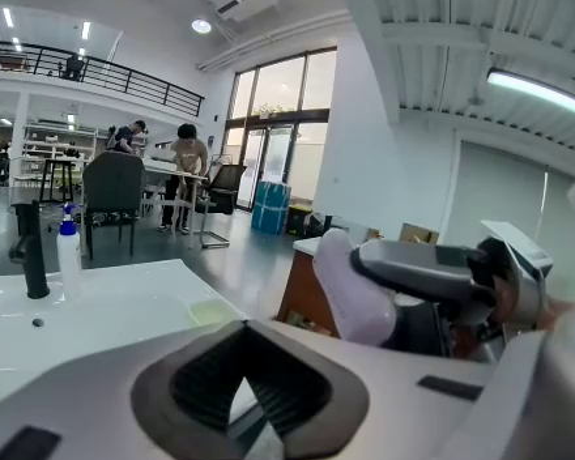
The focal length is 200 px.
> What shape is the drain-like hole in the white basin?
The hole is small and round.
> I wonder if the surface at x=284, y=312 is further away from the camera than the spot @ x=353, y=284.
yes
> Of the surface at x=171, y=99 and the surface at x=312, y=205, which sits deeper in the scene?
surface at x=171, y=99
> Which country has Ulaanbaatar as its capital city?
Ulaanbaatar is the capital of Mongolia.
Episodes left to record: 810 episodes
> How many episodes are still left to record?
810 episodes
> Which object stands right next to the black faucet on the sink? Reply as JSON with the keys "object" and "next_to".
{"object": "white bottle with a blue top", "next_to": "black faucet"}
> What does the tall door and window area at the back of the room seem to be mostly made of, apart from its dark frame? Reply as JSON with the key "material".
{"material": "glass"}
